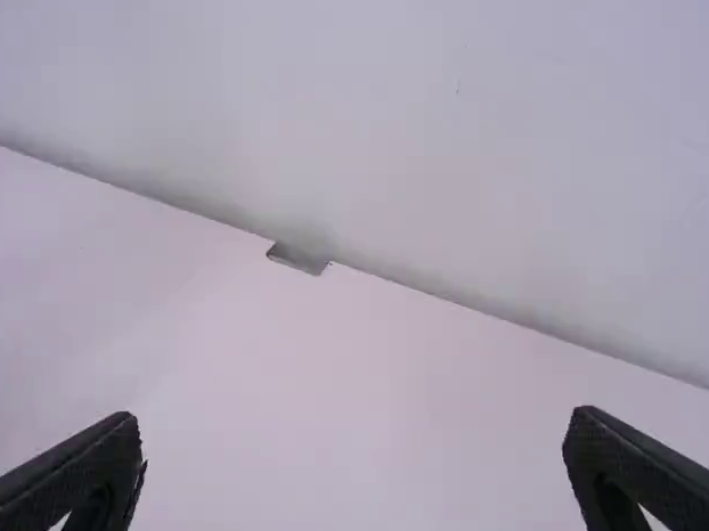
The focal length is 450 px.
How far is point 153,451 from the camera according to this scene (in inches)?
11.88

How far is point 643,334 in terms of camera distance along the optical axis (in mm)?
425

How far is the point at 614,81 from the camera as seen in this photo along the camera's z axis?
0.33 meters

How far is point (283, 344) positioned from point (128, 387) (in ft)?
0.41

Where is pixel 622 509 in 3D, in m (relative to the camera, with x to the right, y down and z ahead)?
(0.049, 0.045, 0.080)

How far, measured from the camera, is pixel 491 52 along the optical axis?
34.4 cm

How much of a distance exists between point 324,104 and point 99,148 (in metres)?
0.32

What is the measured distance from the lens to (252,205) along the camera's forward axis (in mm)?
516

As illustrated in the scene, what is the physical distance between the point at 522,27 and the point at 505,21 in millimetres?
13

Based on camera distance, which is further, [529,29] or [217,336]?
[217,336]

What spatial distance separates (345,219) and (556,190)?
207mm

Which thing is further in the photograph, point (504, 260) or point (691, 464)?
point (504, 260)

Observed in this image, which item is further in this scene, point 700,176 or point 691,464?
point 700,176

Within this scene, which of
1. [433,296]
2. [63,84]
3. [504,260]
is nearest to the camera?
[504,260]

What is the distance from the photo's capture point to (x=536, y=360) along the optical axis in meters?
0.41

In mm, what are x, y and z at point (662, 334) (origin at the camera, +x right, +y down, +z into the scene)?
(291, 65, 418)

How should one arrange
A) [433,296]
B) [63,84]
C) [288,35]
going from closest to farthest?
[288,35] < [433,296] < [63,84]

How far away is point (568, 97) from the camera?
342 millimetres

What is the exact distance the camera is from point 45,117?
22.07 inches

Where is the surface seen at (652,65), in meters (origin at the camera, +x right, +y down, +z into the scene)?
(0.209, -0.140, 0.313)

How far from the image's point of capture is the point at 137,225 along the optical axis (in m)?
0.49

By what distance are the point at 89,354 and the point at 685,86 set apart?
0.49 m

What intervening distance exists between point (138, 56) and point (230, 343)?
318 mm
